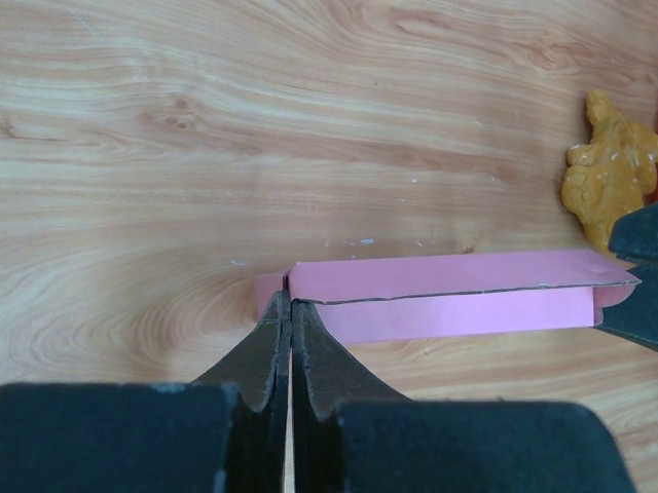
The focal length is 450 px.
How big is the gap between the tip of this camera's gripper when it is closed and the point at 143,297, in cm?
8.9

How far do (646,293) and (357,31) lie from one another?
212mm

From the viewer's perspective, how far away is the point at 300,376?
8.2 cm

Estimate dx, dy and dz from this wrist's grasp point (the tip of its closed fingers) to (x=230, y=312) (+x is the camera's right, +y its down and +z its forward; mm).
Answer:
(-36, 14, 69)

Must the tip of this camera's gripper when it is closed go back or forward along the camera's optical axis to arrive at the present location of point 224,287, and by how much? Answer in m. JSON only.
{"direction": "forward", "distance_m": 0.069}

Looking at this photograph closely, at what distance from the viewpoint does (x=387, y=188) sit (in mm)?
273

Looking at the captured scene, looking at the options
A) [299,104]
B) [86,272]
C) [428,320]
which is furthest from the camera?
[299,104]

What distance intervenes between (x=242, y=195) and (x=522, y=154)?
21.8 centimetres

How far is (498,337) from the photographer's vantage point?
0.30 metres

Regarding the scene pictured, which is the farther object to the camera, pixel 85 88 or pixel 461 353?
pixel 461 353

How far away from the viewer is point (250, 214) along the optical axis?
0.753 feet

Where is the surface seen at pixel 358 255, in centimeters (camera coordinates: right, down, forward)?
(1.6, 0.5, 25.7)

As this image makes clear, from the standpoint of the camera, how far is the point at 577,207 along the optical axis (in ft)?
1.11

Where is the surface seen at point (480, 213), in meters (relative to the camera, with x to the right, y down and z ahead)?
(0.101, -0.022, 0.307)

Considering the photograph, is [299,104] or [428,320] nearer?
[428,320]

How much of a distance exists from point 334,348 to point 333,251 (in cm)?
15.4

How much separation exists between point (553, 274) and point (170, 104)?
0.19 metres

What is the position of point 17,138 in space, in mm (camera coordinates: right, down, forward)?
(-136, -47, 183)

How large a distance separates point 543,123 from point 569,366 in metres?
0.18

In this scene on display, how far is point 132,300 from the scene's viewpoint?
0.646 ft

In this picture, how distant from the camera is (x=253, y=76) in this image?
0.24m

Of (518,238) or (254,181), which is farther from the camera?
(518,238)

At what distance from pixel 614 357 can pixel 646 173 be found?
15.0 centimetres

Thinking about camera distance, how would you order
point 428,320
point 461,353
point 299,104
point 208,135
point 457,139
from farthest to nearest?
1. point 457,139
2. point 461,353
3. point 299,104
4. point 208,135
5. point 428,320

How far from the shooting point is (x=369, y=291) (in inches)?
5.78

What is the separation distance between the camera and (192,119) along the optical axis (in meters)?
0.22

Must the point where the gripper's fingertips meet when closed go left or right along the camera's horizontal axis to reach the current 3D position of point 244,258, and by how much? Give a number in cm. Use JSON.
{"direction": "left", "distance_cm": 3.1}
